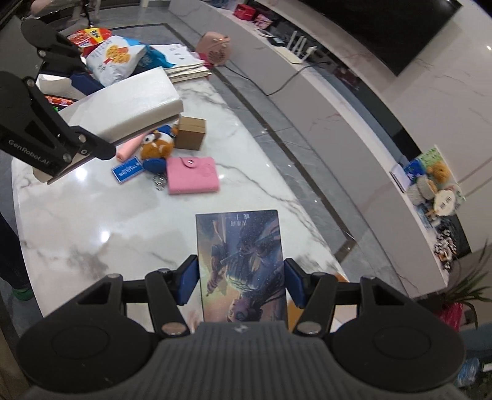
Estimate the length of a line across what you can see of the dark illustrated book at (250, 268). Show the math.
Real span ≈ 4.8 cm
Edges: (199, 272), (284, 266)
Span in pixels = √((284 − 199)² + (272 − 266)²) = 85 px
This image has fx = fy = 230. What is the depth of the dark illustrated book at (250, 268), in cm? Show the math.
Depth = focal length × real span ÷ span in pixels = 230 × 4.8 ÷ 85 = 13.0 cm
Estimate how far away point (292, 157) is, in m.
1.23
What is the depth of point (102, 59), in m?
0.38
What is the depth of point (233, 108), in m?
1.24
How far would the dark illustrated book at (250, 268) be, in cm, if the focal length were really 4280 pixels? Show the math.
Depth = focal length × real span ÷ span in pixels = 4280 × 4.8 ÷ 85 = 241.7 cm
